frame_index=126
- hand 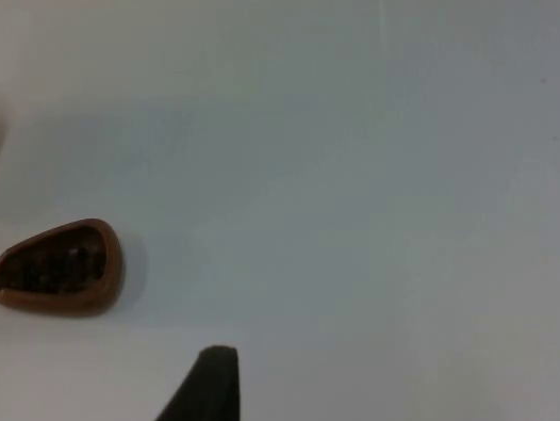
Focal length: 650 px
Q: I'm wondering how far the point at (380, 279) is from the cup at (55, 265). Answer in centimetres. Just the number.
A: 23.1
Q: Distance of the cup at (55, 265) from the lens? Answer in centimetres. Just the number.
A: 46.1
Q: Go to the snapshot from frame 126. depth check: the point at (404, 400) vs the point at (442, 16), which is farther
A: point at (442, 16)
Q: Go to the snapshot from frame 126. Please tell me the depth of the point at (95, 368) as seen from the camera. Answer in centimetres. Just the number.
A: 42.3
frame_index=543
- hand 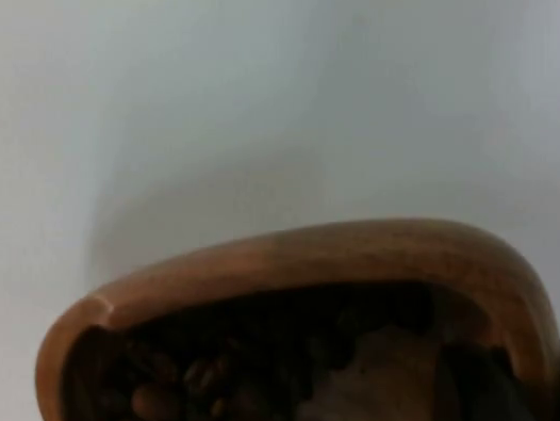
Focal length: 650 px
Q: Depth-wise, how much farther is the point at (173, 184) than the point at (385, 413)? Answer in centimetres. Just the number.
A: 4.5
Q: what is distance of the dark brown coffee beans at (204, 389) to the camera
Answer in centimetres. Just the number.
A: 12.6
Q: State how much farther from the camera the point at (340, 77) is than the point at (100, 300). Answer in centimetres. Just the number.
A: 5.7
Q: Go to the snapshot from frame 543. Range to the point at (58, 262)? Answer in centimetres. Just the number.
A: 17.5
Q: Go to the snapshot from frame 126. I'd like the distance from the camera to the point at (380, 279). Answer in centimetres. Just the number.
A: 45.9
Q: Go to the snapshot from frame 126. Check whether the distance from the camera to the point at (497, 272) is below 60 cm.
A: Yes
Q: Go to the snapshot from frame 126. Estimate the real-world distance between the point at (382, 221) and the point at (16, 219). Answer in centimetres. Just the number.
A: 28.6
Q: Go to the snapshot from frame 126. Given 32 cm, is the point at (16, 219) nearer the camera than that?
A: No
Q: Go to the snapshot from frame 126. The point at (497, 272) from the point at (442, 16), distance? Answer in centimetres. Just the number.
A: 31.4
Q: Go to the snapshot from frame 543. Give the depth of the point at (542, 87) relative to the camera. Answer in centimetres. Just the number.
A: 17.3
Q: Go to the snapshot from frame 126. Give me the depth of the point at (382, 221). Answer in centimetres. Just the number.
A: 49.3
